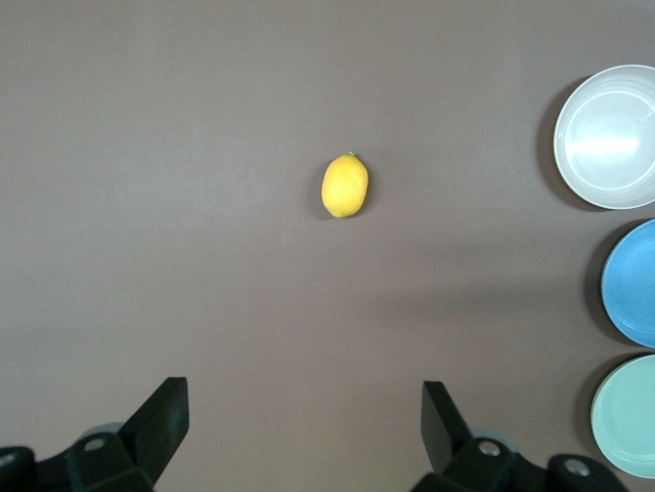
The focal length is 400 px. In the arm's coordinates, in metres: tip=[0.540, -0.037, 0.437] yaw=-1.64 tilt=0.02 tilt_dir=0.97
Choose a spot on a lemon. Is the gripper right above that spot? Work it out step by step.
Lemon: pixel (346, 174)
Spot straight below the gripper: (330, 269)
Gap right in the image ≈ 0.024 m
Gap up in the image ≈ 0.133 m
Image right, in the arm's axes = (cos(yaw), sin(yaw)) = (cos(-1.64), sin(-1.64)) = (-0.069, -0.998)
Image up, in the arm's axes = (-sin(yaw), cos(yaw)) = (0.998, -0.069)
Move = gap right · image right + gap up · image up = 0.024 · (-0.069, -0.998) + 0.133 · (0.998, -0.069) = (0.131, -0.033) m
New position = tip + move = (0.540, -0.037) + (0.131, -0.033) = (0.671, -0.070) m
Length of the move = √(0.131² + (-0.033)²) = 0.135 m
Lined up (within 0.02 m)? 0.135 ≥ 0.02, so no
